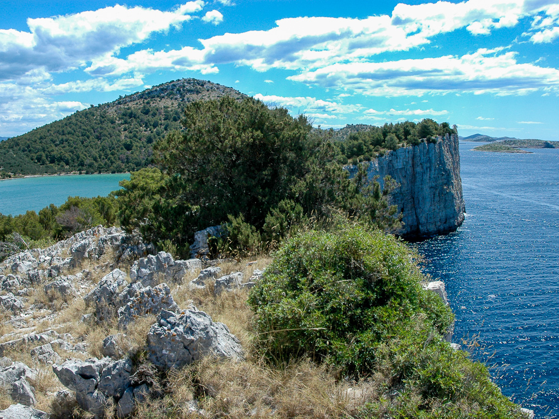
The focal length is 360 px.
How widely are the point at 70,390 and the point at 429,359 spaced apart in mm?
4151

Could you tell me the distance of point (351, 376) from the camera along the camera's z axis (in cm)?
412

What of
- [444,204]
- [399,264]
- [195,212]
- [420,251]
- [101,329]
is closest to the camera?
[399,264]

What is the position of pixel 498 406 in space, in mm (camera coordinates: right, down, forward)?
(2159, 1944, 3533)

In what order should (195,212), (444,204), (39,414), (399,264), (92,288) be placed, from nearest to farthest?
1. (39,414)
2. (399,264)
3. (92,288)
4. (195,212)
5. (444,204)

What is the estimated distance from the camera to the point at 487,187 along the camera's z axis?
228 feet

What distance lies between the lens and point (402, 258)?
507cm

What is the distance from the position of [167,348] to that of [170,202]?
27.5 feet

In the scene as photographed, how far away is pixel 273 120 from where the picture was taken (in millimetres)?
11545

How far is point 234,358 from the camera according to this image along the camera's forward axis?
424 centimetres

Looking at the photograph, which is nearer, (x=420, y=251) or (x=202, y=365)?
(x=202, y=365)

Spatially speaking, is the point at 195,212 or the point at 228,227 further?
the point at 195,212

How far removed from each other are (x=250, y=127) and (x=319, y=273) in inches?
314

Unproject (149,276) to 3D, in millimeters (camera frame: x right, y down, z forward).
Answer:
(-2617, 1346, 7181)

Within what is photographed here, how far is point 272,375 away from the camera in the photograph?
13.4ft

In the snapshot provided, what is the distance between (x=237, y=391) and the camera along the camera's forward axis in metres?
3.84

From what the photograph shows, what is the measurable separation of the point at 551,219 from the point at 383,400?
50.6 meters

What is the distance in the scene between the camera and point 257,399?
12.6 ft

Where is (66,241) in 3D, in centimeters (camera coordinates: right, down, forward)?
(-865, 131, 1442)

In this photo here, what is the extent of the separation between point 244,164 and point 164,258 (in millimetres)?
5103

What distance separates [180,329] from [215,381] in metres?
0.69

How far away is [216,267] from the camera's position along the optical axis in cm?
726
